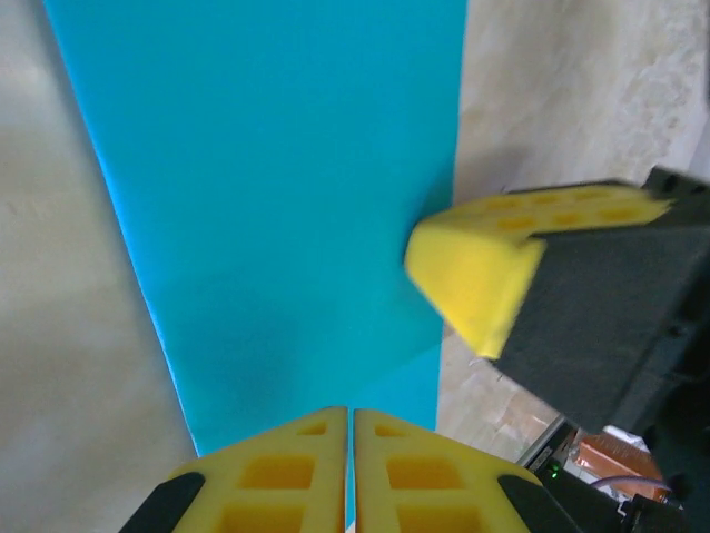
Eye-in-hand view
Along the camera's viewing axis, the paper at pixel column 277, row 199 is 0.09 m out.
Point column 398, row 308 is at a depth of 0.14 m.
The z-distance from the camera to point column 469, row 342 is 0.11 m.
Point column 677, row 242 has a depth from the camera of 0.09 m.
Along the camera's viewing axis, point column 663, row 145 is 0.35 m out.
Ranking point column 481, row 476 and point column 635, row 298 by depth, the farther comes out as point column 635, row 298.
A straight line from the paper at pixel column 277, row 199 to point column 398, row 308 would be 0.06 m long.
In camera coordinates, point column 132, row 484 has a depth of 0.09 m.
